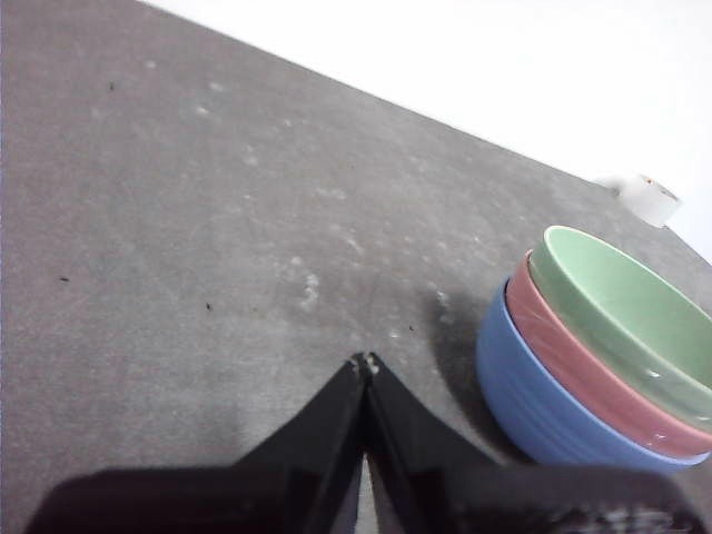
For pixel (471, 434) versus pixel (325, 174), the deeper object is pixel (325, 174).
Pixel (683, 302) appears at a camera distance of 34.0 cm.
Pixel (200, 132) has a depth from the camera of 44.7 cm.
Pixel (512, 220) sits 64.8 cm from the camera.
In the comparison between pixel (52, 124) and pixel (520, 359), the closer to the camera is pixel (520, 359).
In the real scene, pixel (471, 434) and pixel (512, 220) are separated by 39.5 cm, point to point.
